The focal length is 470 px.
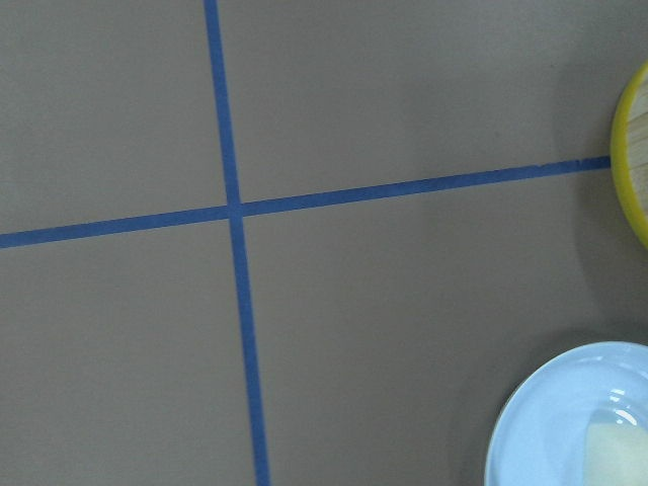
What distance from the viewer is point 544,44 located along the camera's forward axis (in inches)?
14.76

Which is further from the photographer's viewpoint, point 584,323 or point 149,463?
point 584,323

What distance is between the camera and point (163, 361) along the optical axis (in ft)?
1.105

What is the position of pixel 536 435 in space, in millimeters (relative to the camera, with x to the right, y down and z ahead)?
(154, 139, 341)

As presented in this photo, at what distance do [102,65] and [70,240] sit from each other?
0.439ft

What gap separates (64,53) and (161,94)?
3.13 inches

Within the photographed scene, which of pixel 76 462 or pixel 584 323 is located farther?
pixel 584 323

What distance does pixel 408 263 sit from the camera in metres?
0.353

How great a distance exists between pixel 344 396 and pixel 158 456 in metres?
0.138

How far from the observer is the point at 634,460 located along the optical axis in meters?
0.340

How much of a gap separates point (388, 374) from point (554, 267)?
0.496ft

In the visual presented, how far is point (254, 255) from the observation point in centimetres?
34.7

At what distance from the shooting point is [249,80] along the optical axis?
359mm

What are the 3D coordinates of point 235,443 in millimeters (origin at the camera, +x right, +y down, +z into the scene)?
(-63, 142, 335)

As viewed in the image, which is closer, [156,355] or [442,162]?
[156,355]

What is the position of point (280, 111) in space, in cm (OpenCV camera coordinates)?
(-3.3, -10.1, 35.8)

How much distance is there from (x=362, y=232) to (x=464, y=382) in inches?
5.27

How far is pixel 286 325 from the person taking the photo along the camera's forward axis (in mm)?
344

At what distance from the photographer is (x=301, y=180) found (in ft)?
1.162

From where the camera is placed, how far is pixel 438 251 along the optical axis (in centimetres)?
35.5

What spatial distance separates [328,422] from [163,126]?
0.250 metres
